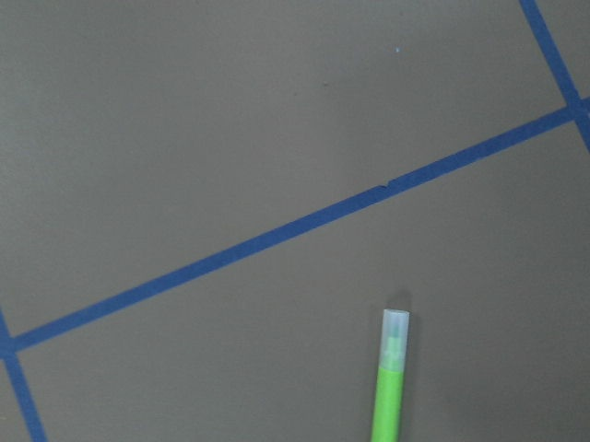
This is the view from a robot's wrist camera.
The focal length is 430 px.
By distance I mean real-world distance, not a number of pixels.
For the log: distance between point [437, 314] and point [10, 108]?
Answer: About 31 cm
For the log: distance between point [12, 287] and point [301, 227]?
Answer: About 20 cm
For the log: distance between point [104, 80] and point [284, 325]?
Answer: About 20 cm
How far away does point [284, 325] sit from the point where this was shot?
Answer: About 28 cm
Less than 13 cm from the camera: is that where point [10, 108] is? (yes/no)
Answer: No
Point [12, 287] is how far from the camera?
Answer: About 28 cm
